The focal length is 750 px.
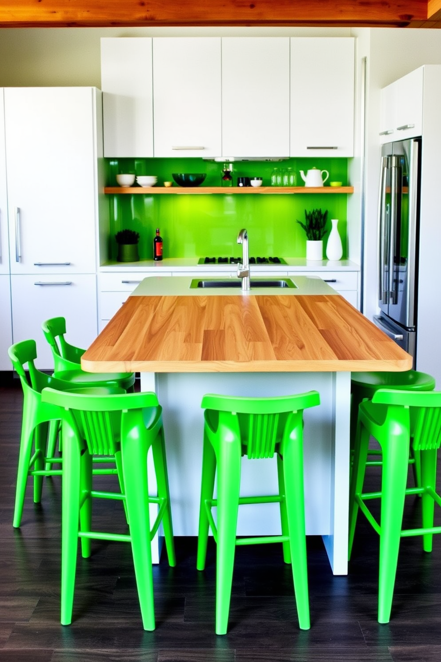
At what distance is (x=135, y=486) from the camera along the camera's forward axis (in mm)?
2375

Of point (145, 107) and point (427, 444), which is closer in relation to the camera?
point (427, 444)

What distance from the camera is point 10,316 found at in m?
5.65

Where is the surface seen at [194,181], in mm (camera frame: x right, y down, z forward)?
(-204, -1191, 5945)

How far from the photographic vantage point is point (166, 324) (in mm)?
3061

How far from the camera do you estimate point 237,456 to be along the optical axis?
234 centimetres

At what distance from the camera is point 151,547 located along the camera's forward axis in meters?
2.86

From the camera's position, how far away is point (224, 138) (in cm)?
568

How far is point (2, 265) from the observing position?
220 inches

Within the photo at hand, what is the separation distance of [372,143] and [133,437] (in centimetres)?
378

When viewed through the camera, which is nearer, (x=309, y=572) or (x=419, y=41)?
(x=309, y=572)

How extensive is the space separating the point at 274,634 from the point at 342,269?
3526 mm

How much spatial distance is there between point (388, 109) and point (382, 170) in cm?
46

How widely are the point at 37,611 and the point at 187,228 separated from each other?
4129 mm

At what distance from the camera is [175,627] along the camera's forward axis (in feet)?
8.05

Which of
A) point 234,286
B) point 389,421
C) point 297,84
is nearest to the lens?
point 389,421

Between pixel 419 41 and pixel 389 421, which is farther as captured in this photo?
pixel 419 41

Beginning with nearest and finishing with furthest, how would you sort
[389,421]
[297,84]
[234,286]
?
[389,421]
[234,286]
[297,84]

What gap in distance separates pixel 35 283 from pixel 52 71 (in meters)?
1.78

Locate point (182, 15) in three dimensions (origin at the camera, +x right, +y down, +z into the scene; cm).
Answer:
(-25, -209, 495)

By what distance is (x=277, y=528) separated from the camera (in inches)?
118

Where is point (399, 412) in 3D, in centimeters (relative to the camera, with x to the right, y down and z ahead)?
(58, 26, 241)

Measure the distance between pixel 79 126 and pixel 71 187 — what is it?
44 cm
